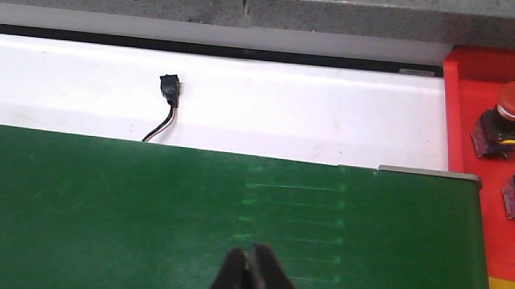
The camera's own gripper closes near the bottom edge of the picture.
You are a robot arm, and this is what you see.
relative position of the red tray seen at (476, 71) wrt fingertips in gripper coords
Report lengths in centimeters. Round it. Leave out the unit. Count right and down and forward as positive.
+24, +0, +37

